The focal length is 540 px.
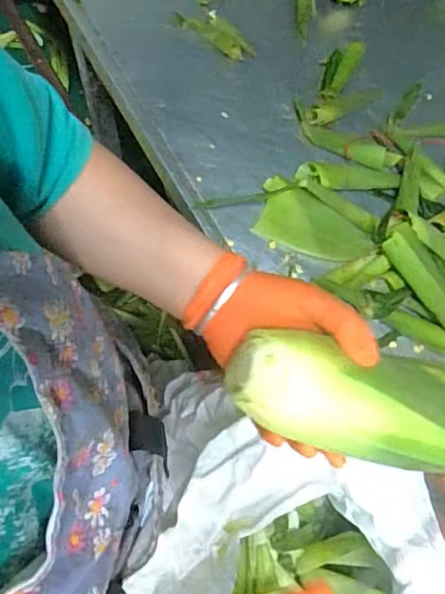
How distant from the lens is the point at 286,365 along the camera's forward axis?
348 mm

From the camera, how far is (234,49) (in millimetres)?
686

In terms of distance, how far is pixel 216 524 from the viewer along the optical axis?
1.797 ft

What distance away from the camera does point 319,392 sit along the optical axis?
346 millimetres

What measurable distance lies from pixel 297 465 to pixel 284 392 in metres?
0.23

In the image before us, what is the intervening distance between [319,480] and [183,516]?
139 millimetres

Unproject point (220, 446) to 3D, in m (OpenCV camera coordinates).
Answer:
(-0.003, 0.152, 0.573)

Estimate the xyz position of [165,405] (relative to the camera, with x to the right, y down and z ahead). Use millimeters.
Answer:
(-86, 158, 810)

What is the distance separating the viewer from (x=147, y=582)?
547 millimetres

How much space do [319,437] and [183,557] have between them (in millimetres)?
268

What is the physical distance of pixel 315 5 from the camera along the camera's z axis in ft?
2.41

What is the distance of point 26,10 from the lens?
2.487 ft

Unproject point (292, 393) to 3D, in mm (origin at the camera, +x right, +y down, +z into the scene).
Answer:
(43, 59, 345)

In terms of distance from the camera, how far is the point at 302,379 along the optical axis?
0.35 m

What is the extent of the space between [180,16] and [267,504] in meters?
0.62

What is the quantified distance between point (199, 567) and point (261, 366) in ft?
1.04

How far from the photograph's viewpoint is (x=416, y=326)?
803mm
